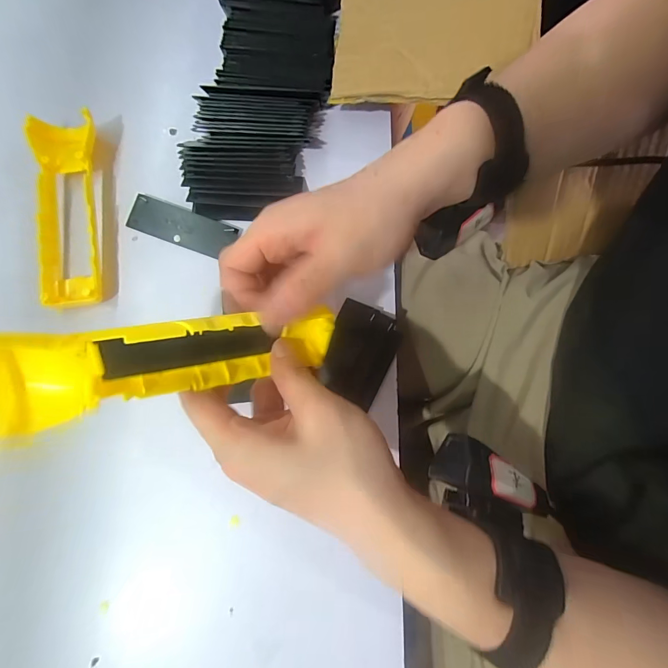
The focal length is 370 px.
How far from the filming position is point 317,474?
0.171 meters

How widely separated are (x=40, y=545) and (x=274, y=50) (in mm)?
467

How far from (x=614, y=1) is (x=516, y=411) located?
0.901 feet

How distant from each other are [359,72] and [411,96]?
4.7cm

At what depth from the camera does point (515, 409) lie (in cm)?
30.4

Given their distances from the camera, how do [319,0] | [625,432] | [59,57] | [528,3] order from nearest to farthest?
[625,432], [528,3], [319,0], [59,57]

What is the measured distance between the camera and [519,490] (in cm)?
22.2

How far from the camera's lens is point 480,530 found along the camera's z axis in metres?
0.198

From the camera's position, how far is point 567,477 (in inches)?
9.73

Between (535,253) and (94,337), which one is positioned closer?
(94,337)

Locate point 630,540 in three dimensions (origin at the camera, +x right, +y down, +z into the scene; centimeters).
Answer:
(17.6, 12.3, 22.1)

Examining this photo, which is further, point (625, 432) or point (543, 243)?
point (543, 243)

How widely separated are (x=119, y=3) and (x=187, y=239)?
245mm

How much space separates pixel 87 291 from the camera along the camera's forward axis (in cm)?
28.4

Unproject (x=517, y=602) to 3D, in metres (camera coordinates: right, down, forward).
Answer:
(0.085, 0.124, 0.172)

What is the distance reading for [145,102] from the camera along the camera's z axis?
0.342 meters

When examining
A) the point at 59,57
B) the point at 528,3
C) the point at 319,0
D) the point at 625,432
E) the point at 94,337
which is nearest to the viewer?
the point at 94,337

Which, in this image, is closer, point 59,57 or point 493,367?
point 493,367

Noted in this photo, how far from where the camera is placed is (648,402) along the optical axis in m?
0.211

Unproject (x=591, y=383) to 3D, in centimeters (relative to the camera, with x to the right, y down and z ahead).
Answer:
(16.5, 3.2, 23.9)

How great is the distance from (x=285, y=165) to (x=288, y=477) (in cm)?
24.7

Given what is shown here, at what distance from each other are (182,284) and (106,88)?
8.28 inches

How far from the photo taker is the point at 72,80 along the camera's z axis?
1.163ft
